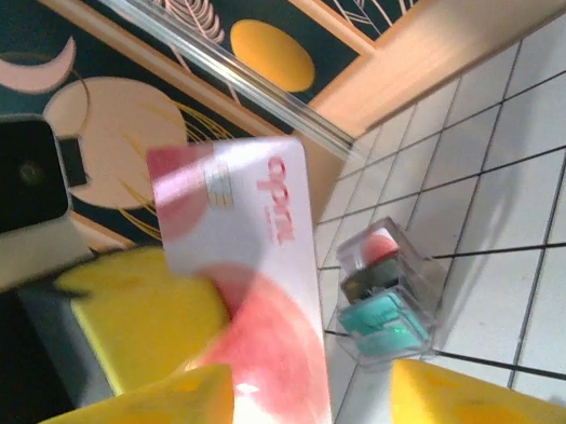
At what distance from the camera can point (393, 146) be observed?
69.1 centimetres

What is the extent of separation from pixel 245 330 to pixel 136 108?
31.33 inches

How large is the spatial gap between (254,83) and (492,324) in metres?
0.699

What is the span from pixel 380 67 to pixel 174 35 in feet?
1.338

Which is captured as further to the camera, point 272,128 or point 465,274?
point 272,128

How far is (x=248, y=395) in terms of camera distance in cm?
11.5

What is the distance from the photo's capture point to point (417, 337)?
0.376 metres

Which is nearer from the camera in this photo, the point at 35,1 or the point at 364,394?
the point at 364,394

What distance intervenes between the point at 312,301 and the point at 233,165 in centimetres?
3.7

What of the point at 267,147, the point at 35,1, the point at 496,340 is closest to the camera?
the point at 267,147

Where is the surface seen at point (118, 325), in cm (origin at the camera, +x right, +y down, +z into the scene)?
(-4.4, 3.0, 11.4)

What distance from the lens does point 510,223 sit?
0.376m

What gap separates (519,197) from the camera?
15.07 inches

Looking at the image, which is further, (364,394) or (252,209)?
(364,394)

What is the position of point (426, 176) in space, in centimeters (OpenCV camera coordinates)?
(18.7, -4.6, 55.2)

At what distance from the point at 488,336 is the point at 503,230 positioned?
0.102 metres

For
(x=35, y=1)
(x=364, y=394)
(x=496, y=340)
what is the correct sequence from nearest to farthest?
(x=496, y=340)
(x=364, y=394)
(x=35, y=1)

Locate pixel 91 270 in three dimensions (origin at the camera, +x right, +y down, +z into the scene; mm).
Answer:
(-67, 20, 150)

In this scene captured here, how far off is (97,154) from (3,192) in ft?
2.240

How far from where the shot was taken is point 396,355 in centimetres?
40.4

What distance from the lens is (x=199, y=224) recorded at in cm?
11.6

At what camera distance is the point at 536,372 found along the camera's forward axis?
0.921ft

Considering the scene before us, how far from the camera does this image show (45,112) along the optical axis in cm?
77.1
